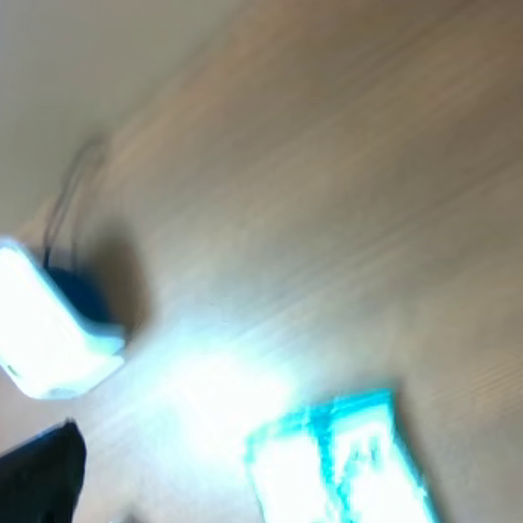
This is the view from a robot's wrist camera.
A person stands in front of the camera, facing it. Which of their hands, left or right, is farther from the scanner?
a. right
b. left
b. left
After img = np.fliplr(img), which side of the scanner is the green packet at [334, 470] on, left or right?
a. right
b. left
b. left
